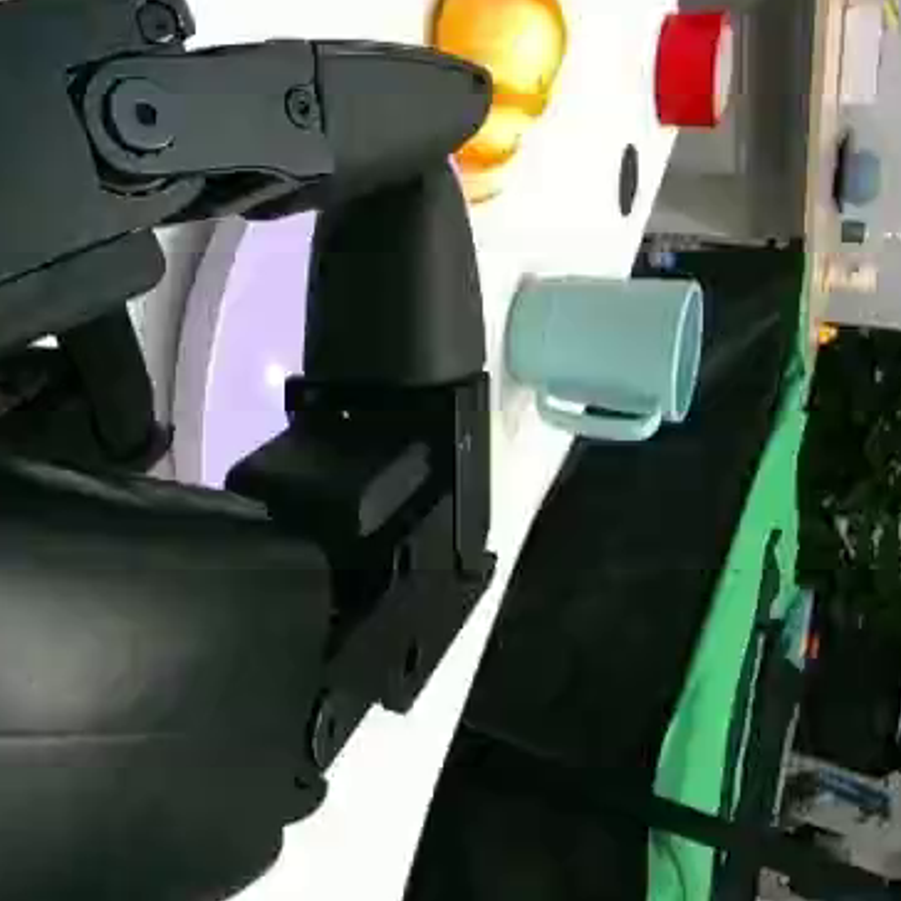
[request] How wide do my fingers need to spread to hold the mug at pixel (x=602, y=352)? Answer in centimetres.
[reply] Roughly 11.4 cm
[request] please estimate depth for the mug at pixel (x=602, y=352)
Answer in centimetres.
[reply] Roughly 52.2 cm
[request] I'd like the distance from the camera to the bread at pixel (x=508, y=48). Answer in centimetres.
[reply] Roughly 41.1 cm
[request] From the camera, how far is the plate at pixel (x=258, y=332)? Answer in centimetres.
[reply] Roughly 32.3 cm
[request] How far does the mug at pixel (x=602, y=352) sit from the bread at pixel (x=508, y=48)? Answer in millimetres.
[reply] Roughly 185 mm
